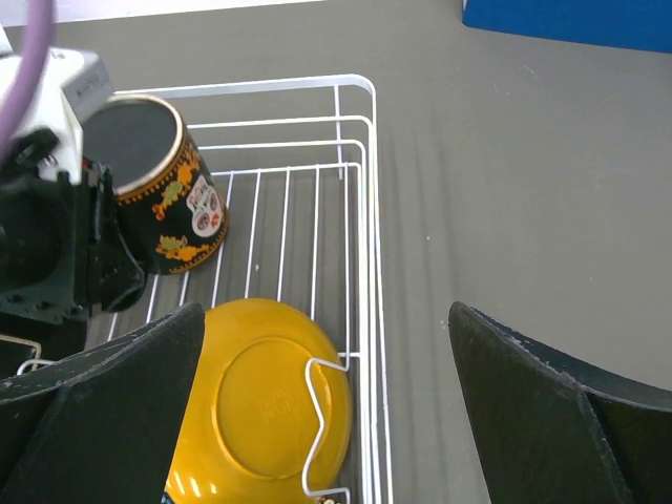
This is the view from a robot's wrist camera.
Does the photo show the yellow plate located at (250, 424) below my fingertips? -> Yes.
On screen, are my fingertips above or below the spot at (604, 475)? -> Above.
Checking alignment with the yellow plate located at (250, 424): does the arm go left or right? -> Left.
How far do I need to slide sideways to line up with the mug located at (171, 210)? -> Left 12.1 cm.
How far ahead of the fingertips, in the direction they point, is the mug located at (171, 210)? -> About 14.7 cm.
